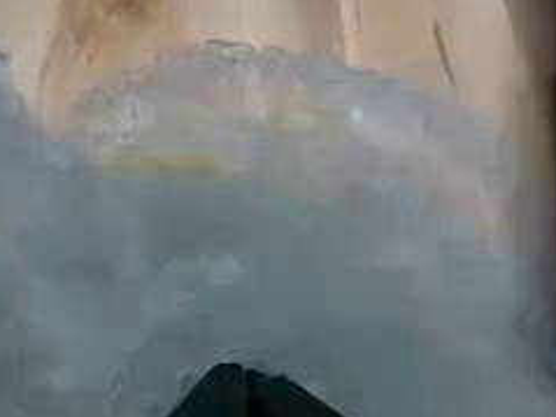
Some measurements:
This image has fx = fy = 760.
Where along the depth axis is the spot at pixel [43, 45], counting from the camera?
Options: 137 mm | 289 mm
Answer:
289 mm
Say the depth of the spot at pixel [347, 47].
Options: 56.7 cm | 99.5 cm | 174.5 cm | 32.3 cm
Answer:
32.3 cm
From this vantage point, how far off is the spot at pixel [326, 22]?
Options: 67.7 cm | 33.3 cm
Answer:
33.3 cm
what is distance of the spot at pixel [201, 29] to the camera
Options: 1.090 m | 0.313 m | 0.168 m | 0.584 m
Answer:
0.313 m
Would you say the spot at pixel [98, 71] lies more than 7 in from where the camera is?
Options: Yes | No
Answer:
Yes
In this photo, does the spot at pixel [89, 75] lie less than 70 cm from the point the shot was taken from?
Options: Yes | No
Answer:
Yes
